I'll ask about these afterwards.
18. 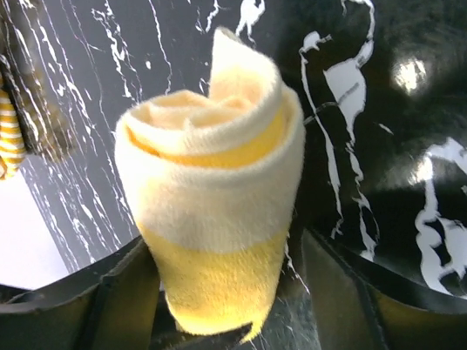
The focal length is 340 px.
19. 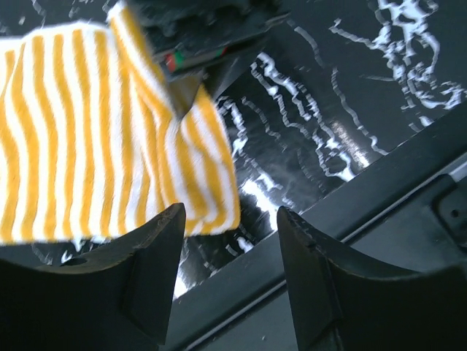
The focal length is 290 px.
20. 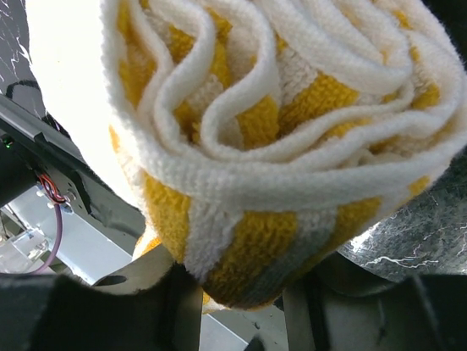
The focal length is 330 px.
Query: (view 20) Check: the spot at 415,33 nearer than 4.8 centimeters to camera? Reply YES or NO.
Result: NO
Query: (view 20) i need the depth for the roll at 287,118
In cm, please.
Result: 7.3
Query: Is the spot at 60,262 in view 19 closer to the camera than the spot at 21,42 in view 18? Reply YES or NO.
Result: YES
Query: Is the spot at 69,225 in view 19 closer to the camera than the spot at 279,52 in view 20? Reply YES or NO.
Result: NO
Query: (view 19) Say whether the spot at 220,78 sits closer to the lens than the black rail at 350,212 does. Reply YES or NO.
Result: YES
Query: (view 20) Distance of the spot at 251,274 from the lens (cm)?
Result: 8.1
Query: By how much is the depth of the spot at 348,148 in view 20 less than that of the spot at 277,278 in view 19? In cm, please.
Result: 17.3
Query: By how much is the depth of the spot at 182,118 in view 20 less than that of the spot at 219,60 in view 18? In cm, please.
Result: 5.2
